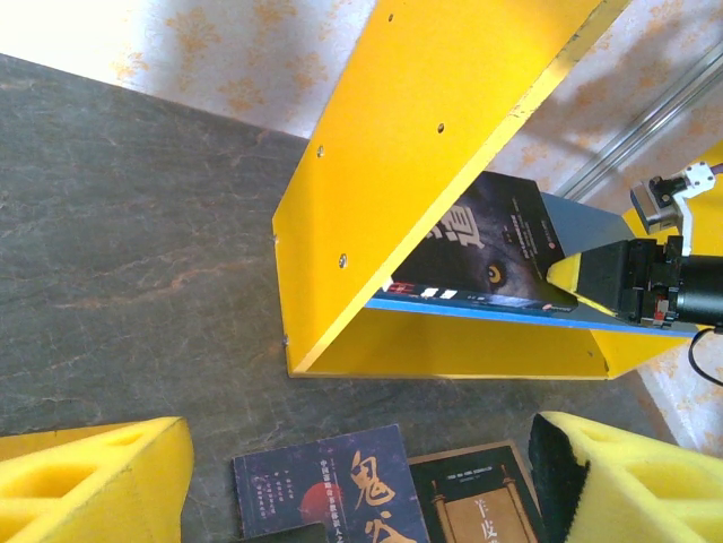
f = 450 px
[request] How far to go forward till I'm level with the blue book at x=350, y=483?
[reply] 0.185 metres more.
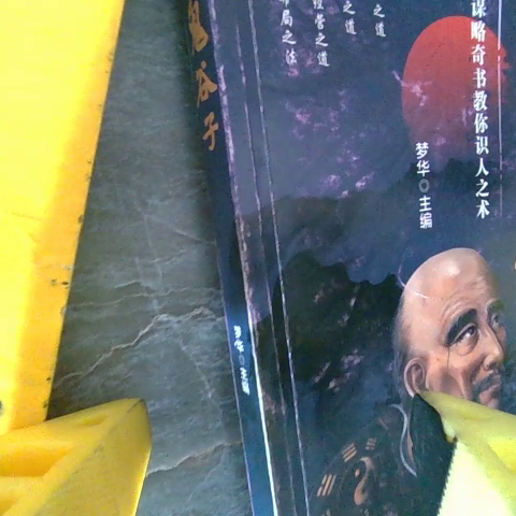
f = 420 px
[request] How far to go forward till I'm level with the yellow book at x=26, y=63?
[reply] 0.006 metres more.
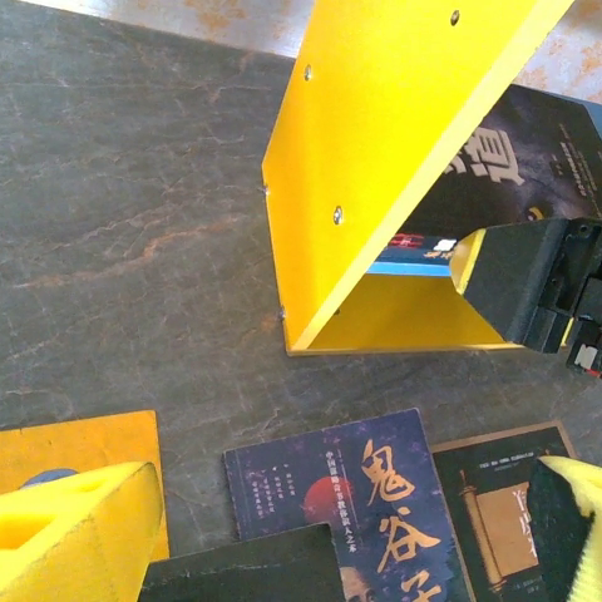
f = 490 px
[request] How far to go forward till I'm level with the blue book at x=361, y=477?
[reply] 0.193 metres more.
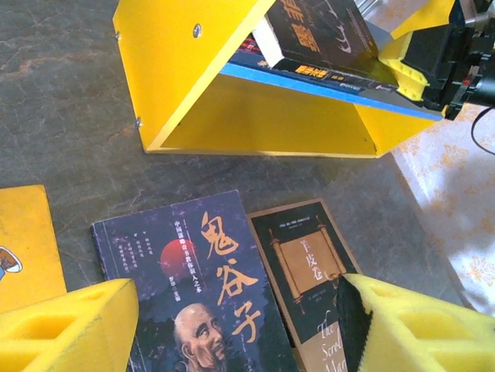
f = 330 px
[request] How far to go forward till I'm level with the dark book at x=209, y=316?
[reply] 0.137 metres more.
